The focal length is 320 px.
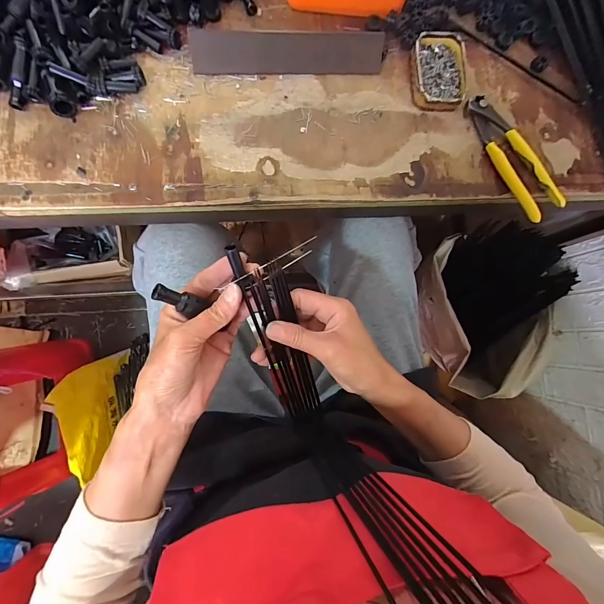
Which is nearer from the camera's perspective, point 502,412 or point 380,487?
point 380,487

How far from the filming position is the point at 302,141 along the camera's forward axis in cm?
36.9

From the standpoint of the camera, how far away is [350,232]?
429 millimetres

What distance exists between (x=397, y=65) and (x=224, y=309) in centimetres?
36.8

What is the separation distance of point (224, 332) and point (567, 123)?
0.483 m

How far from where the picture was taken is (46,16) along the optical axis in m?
0.317

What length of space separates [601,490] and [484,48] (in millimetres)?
796

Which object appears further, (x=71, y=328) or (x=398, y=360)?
(x=71, y=328)

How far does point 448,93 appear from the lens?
382 mm

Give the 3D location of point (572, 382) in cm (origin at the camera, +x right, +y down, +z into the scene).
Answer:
(55.8, 16.6, 65.6)

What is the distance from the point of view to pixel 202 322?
0.823ft

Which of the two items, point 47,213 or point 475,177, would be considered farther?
point 475,177

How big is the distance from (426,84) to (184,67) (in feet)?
0.932

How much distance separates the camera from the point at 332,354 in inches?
11.03

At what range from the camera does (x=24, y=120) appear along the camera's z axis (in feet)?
1.095

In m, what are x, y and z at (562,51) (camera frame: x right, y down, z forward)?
(0.325, -0.313, 0.398)

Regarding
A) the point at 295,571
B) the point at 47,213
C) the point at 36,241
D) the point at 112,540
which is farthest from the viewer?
the point at 36,241

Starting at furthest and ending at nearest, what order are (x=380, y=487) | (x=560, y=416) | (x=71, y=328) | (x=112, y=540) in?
1. (x=71, y=328)
2. (x=560, y=416)
3. (x=112, y=540)
4. (x=380, y=487)

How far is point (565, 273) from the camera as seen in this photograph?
648 mm

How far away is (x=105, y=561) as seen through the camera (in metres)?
0.266

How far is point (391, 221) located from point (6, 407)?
118.9 centimetres

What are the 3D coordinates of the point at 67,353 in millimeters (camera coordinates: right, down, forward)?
(-697, 154, 946)
